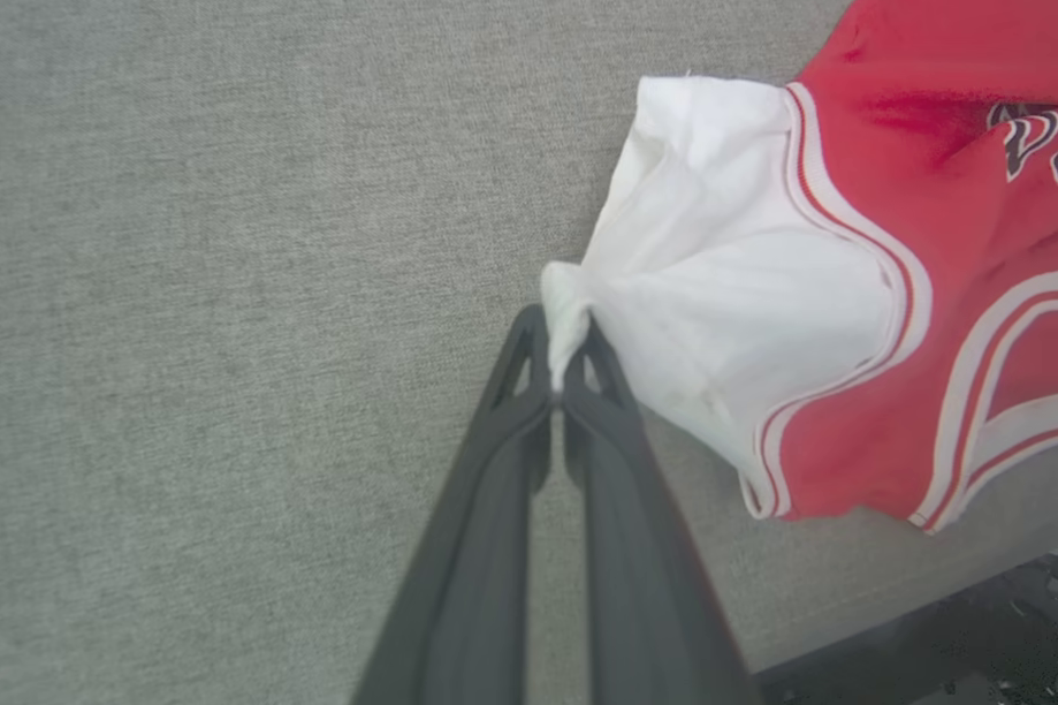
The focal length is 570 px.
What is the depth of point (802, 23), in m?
0.23
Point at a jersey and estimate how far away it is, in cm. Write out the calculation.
Position in the image: (996, 35)
Opposite edges: (853, 2), (1011, 468)
Apparent size = √((1011 − 853)² + (468 − 2)²) = 492 px
Actual size ≈ 19.3 cm
Distance = focal length × actual size / apparent size = 570 × 19.3 / 492 = 22.4 cm
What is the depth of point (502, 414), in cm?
7.6
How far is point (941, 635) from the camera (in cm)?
43.9
